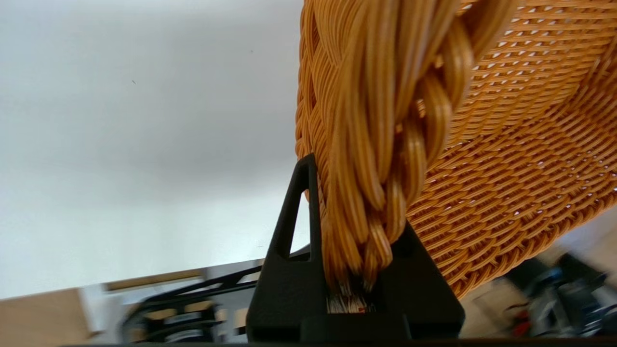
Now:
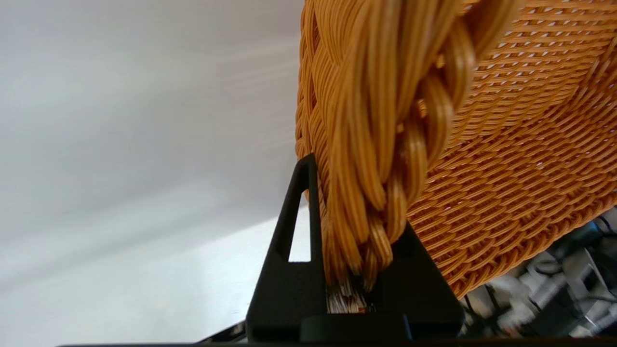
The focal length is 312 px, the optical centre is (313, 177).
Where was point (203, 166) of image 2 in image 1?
[287, 100]
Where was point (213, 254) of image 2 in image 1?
[266, 178]
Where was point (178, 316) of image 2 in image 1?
[220, 230]
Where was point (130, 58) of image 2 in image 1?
[277, 12]
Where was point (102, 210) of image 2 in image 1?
[217, 109]
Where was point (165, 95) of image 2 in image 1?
[285, 42]
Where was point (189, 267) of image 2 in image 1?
[247, 184]
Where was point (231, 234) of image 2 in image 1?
[284, 165]
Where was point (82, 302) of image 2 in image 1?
[169, 182]
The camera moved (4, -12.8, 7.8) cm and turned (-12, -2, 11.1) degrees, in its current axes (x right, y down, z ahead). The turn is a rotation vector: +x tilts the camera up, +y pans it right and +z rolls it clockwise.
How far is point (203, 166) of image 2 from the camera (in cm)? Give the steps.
Same point in image 1: (287, 100)
Lens distortion: small
With the camera's turn undone = (287, 100) rotated by (12, 2, -11.1) degrees = (274, 33)
Shift in y = 33 - 166 = -133 px
Pixels from centre = 33 - 177 = -144 px
Depth = (focal length × move down - pixels from centre × move ahead) / shift = (312 × (-12.8) - (-144) × 7.8) / (-133) = (-3993.6 - (-1123.2)) / (-133) = -2870.4 / (-133) = 21.6 cm
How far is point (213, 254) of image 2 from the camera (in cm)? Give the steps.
Same point in image 1: (266, 178)
Lens distortion: small
With the camera's turn undone = (266, 178) rotated by (12, 2, -11.1) degrees = (271, 121)
Shift in y = 121 - 254 = -133 px
Pixels from centre = 121 - 177 = -56 px
Depth = (focal length × move down - pixels from centre × move ahead) / shift = (312 × (-12.8) - (-56) × 7.8) / (-133) = (-3993.6 - (-436.8)) / (-133) = -3556.8 / (-133) = 26.7 cm
